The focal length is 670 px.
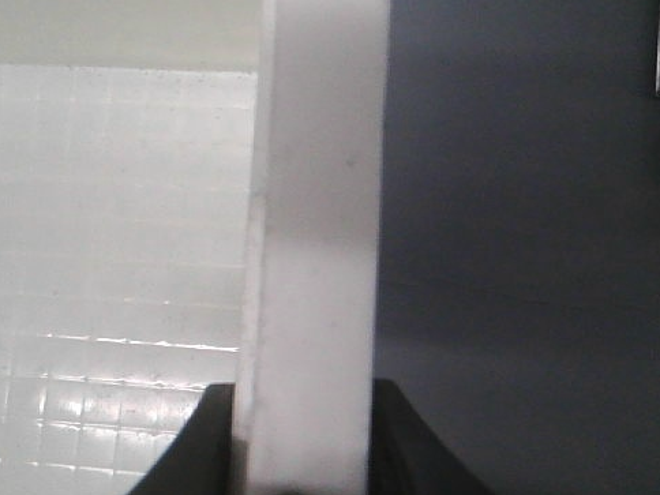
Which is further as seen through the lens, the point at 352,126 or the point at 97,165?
the point at 97,165

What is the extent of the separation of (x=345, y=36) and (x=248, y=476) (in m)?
0.061

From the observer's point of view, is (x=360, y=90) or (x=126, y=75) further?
(x=126, y=75)

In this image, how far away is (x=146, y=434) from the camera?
1.016 feet

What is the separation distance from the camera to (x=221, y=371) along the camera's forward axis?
374mm

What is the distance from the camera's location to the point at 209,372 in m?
0.345

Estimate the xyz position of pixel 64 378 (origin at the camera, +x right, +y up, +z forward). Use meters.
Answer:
(-0.117, -0.058, 0.292)

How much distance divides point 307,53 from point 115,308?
22.9 centimetres

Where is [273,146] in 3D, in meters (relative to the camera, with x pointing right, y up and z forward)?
(-0.008, 0.014, 0.093)

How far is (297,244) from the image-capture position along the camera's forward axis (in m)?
0.090

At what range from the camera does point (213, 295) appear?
326mm

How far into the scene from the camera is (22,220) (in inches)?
12.06

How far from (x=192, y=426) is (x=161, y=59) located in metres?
0.257

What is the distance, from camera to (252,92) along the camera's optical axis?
368 millimetres

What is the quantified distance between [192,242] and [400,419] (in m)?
0.224

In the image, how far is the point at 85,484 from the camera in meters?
0.300

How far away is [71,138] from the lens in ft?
1.016

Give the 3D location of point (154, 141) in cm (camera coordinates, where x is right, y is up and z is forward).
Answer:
(-8.2, 5.0, 31.4)

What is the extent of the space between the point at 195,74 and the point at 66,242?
0.362 ft

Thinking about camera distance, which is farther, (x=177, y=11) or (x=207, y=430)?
(x=177, y=11)
